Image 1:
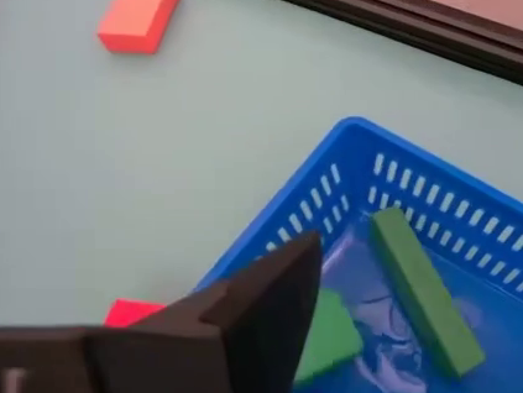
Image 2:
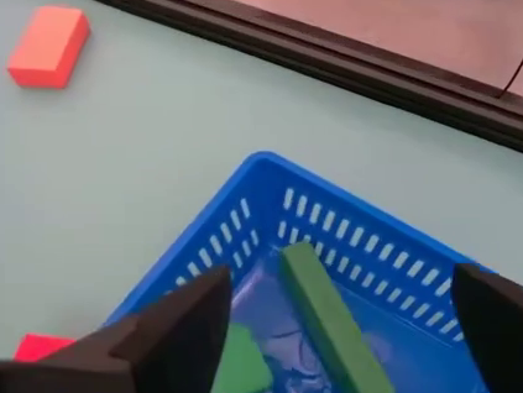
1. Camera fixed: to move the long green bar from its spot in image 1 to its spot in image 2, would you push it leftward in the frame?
yes
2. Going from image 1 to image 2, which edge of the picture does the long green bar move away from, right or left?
right
